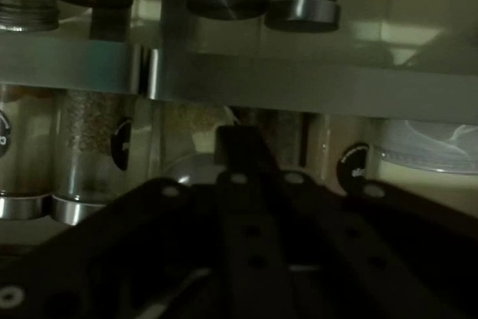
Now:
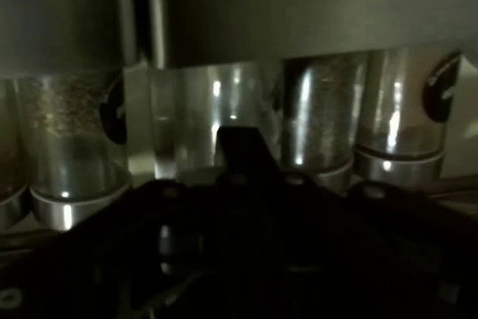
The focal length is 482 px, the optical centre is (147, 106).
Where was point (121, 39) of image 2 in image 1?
[130, 76]
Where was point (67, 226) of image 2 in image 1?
[75, 221]
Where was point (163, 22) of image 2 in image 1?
[156, 70]
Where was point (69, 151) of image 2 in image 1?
[85, 165]
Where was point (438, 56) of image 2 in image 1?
[349, 143]
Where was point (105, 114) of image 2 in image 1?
[114, 144]
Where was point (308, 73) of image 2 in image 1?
hidden
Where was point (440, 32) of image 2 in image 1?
[328, 105]
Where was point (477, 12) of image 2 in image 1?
[352, 96]
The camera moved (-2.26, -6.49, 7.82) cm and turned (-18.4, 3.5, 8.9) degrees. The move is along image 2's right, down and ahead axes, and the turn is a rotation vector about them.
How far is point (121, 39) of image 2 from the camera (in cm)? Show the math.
Same point in image 1: (130, 76)
Lens distortion: small
With the camera's turn undone = (130, 76) rotated by (18.4, -3.5, -8.9) degrees = (80, -82)
Parallax in y = -82 - 39 = -121 px
Pixels from centre = -82 - 106 = -188 px
Depth = (focal length * move down - pixels from centre * move ahead) / parallax = (482 * (-6.49) - (-188) * 7.82) / (-121) = (-3128.18 - (-1470.16)) / (-121) = -1658.02 / (-121) = 13.7 cm
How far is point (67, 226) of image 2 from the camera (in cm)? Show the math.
Same point in image 1: (75, 221)
Lens distortion: small
With the camera's turn undone = (75, 221) rotated by (18.4, -3.5, -8.9) degrees = (53, 77)
Parallax in y = 77 - 226 = -149 px
Pixels from centre = 77 - 106 = -29 px
Depth = (focal length * move down - pixels from centre * move ahead) / parallax = (482 * (-6.49) - (-29) * 7.82) / (-149) = (-3128.18 - (-226.78)) / (-149) = -2901.4 / (-149) = 19.5 cm
